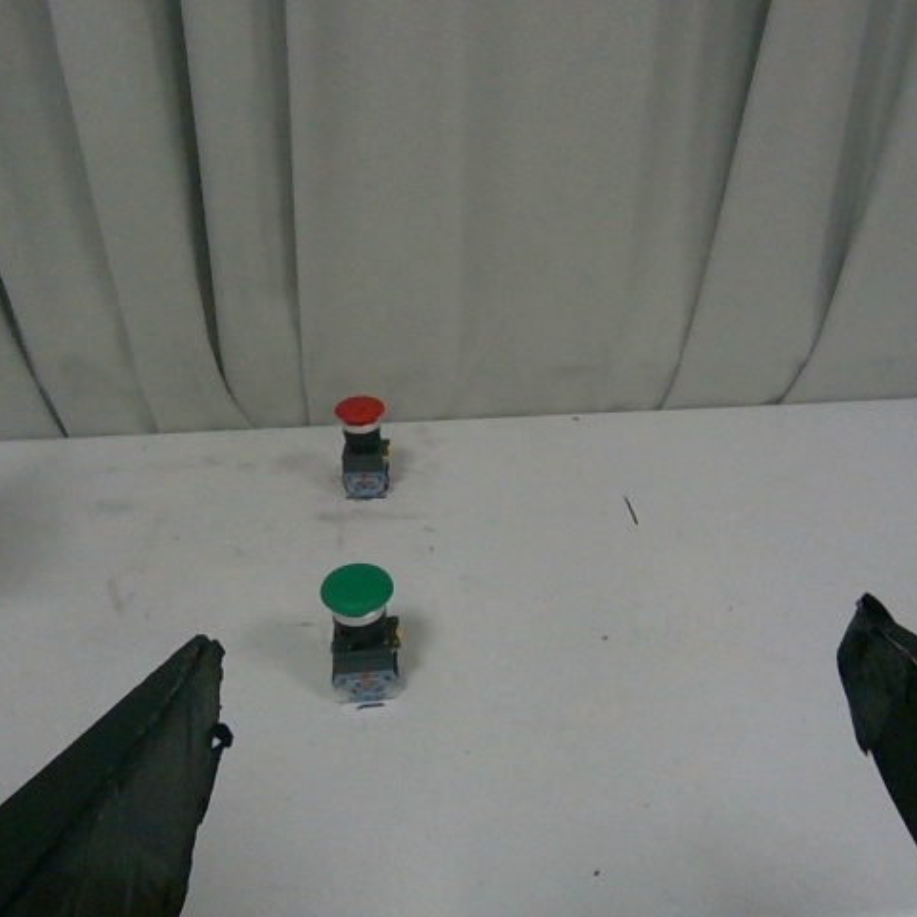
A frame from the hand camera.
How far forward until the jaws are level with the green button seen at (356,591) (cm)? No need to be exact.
24
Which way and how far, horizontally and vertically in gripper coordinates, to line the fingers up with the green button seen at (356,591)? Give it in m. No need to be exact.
0.05 left; 0.19 down
